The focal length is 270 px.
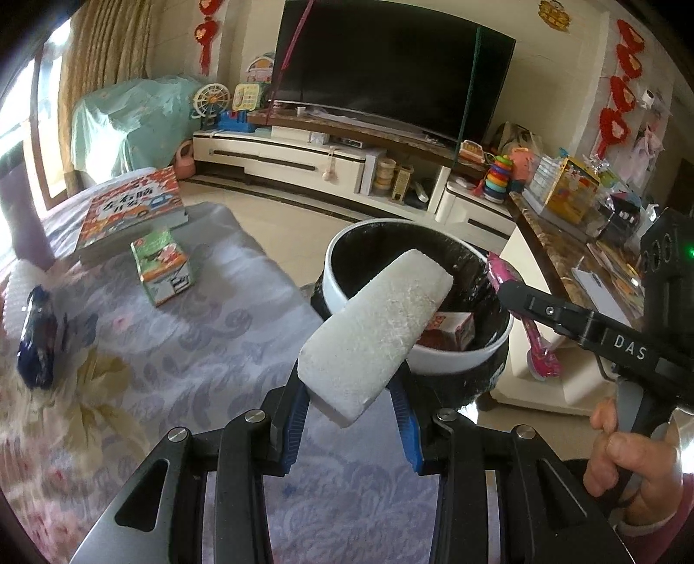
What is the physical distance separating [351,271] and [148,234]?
230 millimetres

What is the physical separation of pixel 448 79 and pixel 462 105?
14.2 cm

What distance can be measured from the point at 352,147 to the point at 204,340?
4.173 ft

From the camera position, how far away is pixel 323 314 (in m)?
0.22

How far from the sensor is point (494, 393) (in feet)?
2.08

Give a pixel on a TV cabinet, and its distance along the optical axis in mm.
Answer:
(330, 165), 1173 mm

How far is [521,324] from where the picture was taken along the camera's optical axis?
699 millimetres

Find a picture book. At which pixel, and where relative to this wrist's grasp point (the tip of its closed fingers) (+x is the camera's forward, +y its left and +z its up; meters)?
[130, 212], offset (0.103, 0.270, 0.140)

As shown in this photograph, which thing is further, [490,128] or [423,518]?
[490,128]

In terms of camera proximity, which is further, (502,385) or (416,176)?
(416,176)

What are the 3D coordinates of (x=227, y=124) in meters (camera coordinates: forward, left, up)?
(1.207, 0.726, 1.020)

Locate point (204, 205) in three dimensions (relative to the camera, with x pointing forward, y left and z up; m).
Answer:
(0.305, 0.195, 0.123)

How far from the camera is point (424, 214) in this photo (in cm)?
121.9

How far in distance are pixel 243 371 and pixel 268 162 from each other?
1.37 metres

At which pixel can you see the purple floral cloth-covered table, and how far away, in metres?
[195,347], 0.173 metres

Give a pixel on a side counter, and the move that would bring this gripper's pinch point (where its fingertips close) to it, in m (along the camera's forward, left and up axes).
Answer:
(560,242), offset (0.447, -0.593, 0.192)

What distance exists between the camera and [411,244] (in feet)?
1.06

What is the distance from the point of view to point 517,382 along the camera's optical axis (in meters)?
0.65

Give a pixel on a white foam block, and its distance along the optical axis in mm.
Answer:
[377,335], 91 mm

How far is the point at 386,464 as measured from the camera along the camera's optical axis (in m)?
0.14

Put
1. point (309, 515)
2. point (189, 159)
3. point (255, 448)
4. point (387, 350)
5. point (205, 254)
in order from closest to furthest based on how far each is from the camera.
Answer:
point (255, 448)
point (387, 350)
point (309, 515)
point (205, 254)
point (189, 159)

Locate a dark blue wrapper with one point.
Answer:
(37, 338)

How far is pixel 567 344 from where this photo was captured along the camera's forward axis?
1.907 ft
